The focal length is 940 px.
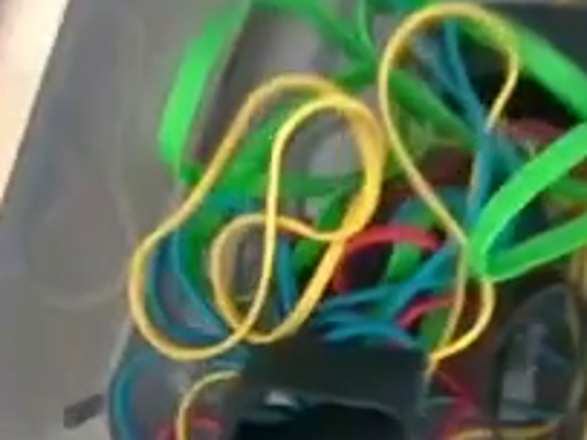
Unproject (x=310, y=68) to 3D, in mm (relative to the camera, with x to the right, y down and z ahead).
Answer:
(5, -37, 240)

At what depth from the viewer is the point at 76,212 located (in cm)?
24.8

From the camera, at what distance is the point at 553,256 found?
21.3cm

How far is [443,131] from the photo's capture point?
222 mm

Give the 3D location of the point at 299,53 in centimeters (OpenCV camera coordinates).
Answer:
(0.2, -4.0, 24.0)

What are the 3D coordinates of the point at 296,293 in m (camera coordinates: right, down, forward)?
(0.001, 0.018, 0.230)

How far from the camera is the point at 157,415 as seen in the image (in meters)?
0.24

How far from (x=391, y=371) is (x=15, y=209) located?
109mm

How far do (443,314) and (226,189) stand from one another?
61 millimetres

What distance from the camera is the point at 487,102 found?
220 mm

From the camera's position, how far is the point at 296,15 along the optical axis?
0.24 metres

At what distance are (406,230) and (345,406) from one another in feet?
0.14

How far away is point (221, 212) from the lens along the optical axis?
0.783 ft

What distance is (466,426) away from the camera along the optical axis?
0.23 meters

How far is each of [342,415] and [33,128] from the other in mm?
111

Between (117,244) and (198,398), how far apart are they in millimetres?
45

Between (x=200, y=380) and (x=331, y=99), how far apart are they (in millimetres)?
78

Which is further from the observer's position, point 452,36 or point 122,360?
point 122,360

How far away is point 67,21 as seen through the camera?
25.0cm
